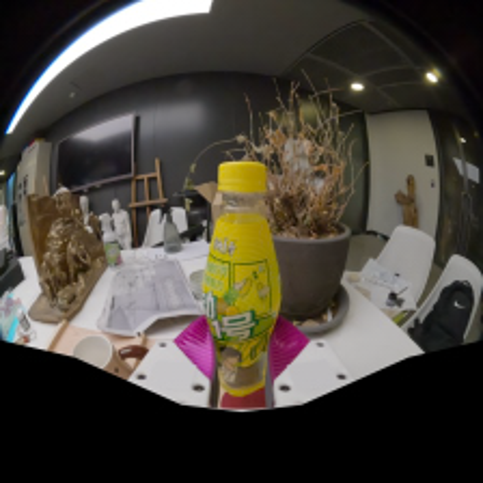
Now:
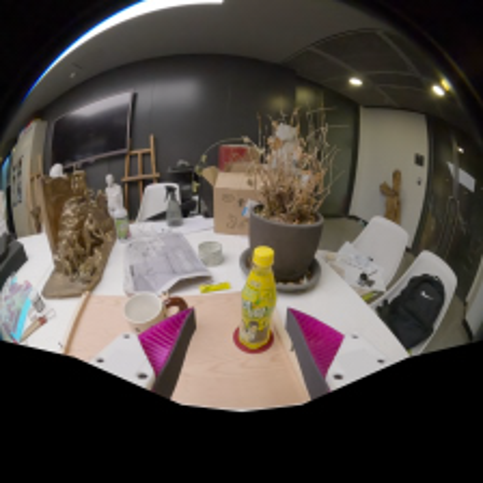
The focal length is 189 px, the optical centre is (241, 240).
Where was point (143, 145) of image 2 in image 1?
[149, 169]
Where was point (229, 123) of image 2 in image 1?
[236, 143]
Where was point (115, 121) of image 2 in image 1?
[119, 145]
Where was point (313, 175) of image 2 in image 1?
[330, 172]
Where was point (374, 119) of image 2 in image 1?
[380, 126]
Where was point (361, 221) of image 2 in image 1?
[379, 235]
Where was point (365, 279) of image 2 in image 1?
[394, 298]
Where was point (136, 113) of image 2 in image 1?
[140, 136]
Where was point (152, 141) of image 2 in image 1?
[157, 165]
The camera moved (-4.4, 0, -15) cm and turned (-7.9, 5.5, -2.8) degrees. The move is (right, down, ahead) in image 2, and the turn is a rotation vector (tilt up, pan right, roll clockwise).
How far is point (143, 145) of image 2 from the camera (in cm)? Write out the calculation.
Match in image 1: (149, 169)
Lens distortion: too large to triangulate
Depth by eye ~ 193.8 cm
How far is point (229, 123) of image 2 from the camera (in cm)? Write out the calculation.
Match in image 1: (236, 143)
Lens distortion: too large to triangulate
Depth by eye ~ 215.7 cm
